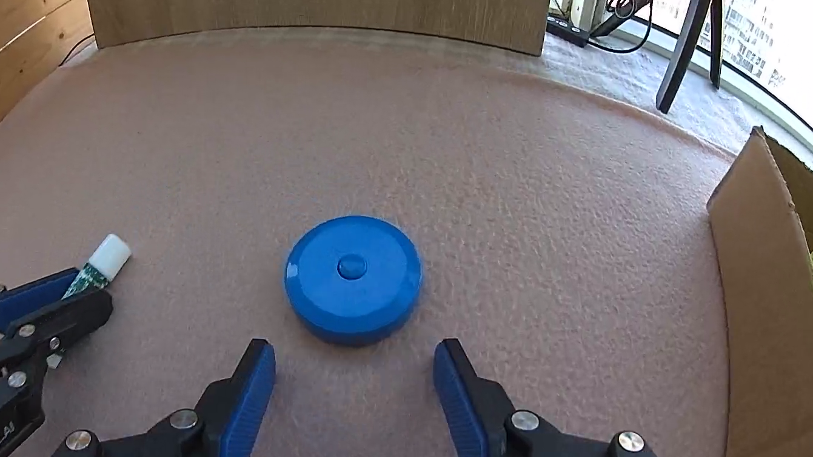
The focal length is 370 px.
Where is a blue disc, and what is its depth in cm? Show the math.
Pixel: (352, 276)
Edge pixels: (299, 316), (410, 241)
Apparent size = √((410 − 299)² + (316 − 241)²) = 134 px
Real size ≈ 4.8 cm
Distance from the camera = focal length × real size ÷ apparent size = 370 × 4.8 ÷ 134 = 13.3 cm
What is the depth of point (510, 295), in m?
0.135
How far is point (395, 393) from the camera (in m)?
0.119
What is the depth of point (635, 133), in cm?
18.7
